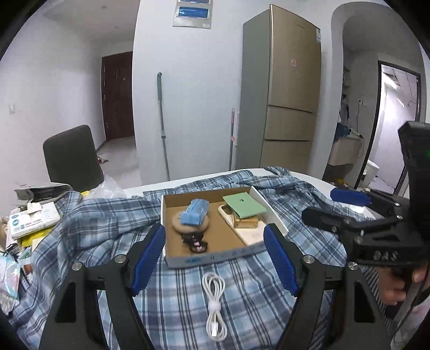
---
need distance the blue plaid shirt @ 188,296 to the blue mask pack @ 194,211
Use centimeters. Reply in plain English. The straight-line distance between the blue plaid shirt @ 188,296 and the blue mask pack @ 194,211 is 16.2 centimeters.
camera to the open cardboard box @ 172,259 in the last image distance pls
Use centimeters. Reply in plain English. The picture puts the open cardboard box @ 172,259 in the last image at a depth of 24.3 centimeters.
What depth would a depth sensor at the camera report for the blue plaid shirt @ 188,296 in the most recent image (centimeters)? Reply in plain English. The estimated depth of the blue plaid shirt @ 188,296 in the most recent image from the camera is 21.8 centimeters.
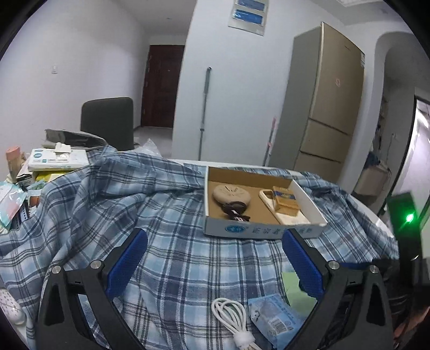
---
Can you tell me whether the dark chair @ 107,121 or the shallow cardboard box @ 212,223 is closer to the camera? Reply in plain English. Of the shallow cardboard box @ 212,223 and the dark chair @ 107,121, the one nearer the lens is the shallow cardboard box.
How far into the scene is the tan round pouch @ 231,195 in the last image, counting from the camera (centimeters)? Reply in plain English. The range from the camera to the tan round pouch @ 231,195 in the last image is 33.2 centimeters.
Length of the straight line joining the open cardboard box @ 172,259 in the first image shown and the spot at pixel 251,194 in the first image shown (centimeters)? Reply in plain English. Measured in 3D, the distance from the open cardboard box @ 172,259 in the first image shown to the spot at pixel 251,194 in the first image shown is 27.7 centimeters.
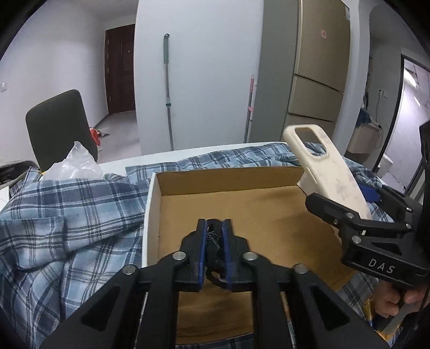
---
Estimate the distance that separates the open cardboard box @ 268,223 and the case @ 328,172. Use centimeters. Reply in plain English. The open cardboard box @ 268,223 and the case @ 328,172 are 10.0 centimeters apart.
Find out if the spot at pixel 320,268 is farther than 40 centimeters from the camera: nope
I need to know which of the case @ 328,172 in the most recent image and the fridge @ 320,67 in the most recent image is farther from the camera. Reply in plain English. Checking the case @ 328,172 in the most recent image against the fridge @ 320,67 in the most recent image, the farther from the camera turns out to be the fridge.
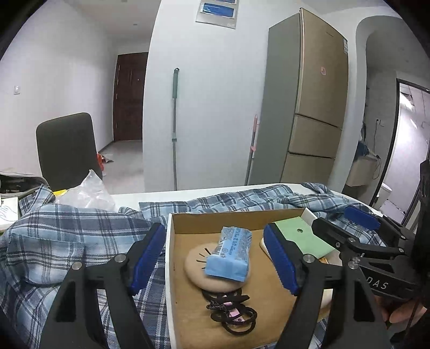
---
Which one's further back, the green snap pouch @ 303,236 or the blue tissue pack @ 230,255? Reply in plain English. Of the pair the green snap pouch @ 303,236 and the blue tissue pack @ 230,255, the one farther out is the green snap pouch.
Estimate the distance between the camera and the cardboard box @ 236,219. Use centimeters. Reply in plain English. In this image, the depth of the cardboard box @ 236,219 is roughly 24.6 centimeters.
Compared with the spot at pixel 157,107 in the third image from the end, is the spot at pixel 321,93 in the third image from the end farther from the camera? nope
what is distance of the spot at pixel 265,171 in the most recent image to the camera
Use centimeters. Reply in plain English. The spot at pixel 265,171 in the most recent image has a depth from the camera of 125.6 centimeters.
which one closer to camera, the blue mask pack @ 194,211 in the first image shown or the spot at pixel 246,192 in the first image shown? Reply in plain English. From the camera's viewpoint, the closer of the blue mask pack @ 194,211 in the first image shown and the spot at pixel 246,192 in the first image shown is the blue mask pack @ 194,211 in the first image shown.
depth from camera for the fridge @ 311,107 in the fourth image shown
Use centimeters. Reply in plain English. The fridge @ 311,107 in the fourth image shown is at a depth of 83.0 centimeters.
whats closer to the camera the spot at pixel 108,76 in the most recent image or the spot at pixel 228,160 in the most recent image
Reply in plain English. Comparing the spot at pixel 108,76 in the most recent image with the spot at pixel 228,160 in the most recent image, the nearer to the camera is the spot at pixel 228,160 in the most recent image.
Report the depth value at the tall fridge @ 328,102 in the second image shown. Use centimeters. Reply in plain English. Measured from the camera, the tall fridge @ 328,102 in the second image shown is 86.0 centimeters away.
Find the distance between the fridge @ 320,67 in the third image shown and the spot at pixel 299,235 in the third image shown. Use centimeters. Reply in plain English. The distance separating the fridge @ 320,67 in the third image shown and the spot at pixel 299,235 in the third image shown is roughly 105.5 centimeters.
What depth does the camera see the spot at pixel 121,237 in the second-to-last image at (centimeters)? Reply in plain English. From the look of it, the spot at pixel 121,237 in the second-to-last image is 16.4 centimeters from the camera.
